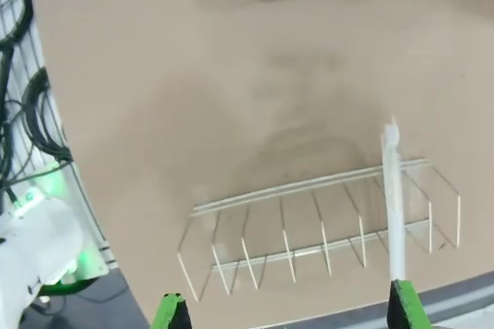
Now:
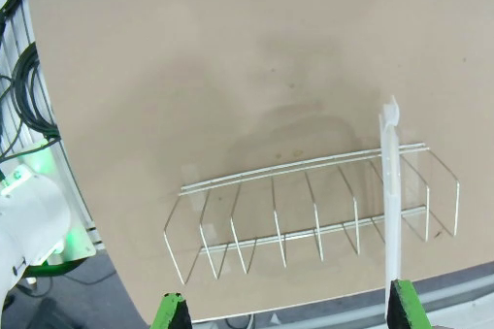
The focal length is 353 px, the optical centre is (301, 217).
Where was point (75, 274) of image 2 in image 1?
[87, 293]
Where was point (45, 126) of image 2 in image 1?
[56, 149]
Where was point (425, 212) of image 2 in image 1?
[428, 224]
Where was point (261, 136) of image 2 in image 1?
[268, 157]
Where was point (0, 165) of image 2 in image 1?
[12, 187]
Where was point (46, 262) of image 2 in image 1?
[59, 281]
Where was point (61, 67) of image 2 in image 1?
[72, 92]
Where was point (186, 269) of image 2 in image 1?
[200, 286]
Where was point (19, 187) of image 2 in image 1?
[32, 209]
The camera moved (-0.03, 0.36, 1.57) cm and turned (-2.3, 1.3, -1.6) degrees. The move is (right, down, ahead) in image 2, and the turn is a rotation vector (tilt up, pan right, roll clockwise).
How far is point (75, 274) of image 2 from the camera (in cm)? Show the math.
Same point in image 1: (87, 293)
Lens distortion: too large to triangulate
Depth by eye ~ 158.4 cm
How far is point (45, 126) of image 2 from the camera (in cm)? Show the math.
Same point in image 1: (56, 149)
Lens distortion: too large to triangulate
Depth by eye ~ 48.1 cm
